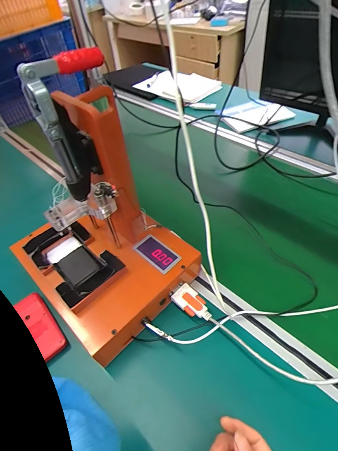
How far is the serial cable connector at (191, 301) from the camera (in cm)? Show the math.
Edges: (176, 289), (210, 319)
True size ≈ 7.1 cm
Apparent size = √((210 - 176)² + (319 - 289)²) = 45 px
Focal length ≈ 260 px
Distance = focal length × true size / apparent size = 260 × 7.1 / 45 = 41.0 cm
